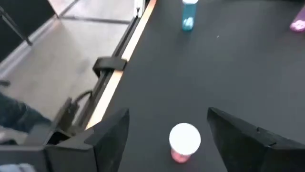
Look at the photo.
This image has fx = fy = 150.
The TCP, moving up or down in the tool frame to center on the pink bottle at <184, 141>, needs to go 3.6 centimeters down.
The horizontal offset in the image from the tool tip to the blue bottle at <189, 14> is 5.7 centimeters to the right.
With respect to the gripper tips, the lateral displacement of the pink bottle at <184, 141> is 1.7 centimeters to the right.
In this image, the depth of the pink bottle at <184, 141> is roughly 13.4 centimeters.
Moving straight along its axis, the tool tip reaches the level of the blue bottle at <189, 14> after 22.2 centimeters.
